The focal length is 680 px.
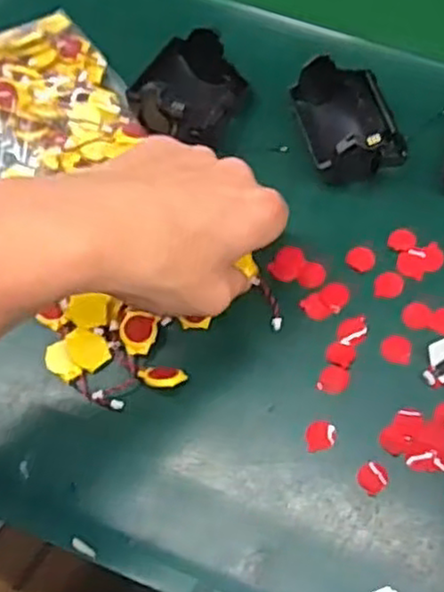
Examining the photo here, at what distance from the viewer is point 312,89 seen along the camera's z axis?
433 mm

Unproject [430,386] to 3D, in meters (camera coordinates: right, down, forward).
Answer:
(0.113, 0.049, 0.355)

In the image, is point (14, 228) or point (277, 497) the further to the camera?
point (277, 497)

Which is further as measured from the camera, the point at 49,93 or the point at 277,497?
the point at 49,93

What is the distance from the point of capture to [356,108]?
43.6 centimetres

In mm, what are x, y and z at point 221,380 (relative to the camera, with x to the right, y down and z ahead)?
(1, 47, 378)

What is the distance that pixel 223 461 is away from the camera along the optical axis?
359 millimetres

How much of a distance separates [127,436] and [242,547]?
8.6 cm

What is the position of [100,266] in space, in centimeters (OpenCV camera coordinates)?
(-4.6, -1.1, 29.0)

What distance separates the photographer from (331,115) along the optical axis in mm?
432

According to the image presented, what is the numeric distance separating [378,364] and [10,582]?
58.1 centimetres

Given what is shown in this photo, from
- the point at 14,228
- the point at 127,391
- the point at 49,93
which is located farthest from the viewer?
the point at 49,93

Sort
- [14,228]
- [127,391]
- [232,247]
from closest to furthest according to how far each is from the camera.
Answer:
[14,228] → [232,247] → [127,391]

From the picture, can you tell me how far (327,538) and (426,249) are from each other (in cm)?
17.6

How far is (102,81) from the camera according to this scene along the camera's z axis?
0.473 metres

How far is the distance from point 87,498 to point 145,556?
4.3 centimetres

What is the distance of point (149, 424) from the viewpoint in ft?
1.228

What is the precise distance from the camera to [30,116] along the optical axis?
0.456 metres

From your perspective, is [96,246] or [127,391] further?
[127,391]

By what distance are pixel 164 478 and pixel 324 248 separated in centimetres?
16.0

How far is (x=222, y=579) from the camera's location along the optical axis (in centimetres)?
33.2

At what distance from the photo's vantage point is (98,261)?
0.948 ft

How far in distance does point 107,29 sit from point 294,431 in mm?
304
